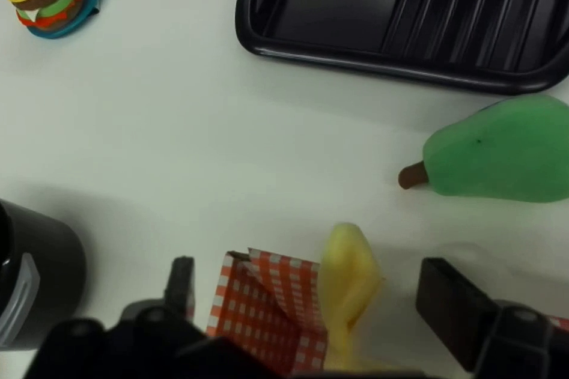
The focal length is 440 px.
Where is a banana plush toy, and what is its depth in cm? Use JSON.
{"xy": [348, 271], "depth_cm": 19.7}
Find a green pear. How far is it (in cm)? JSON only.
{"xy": [509, 151], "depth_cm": 25.1}
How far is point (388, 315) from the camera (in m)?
0.293
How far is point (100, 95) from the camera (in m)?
0.428
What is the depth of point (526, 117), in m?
0.246
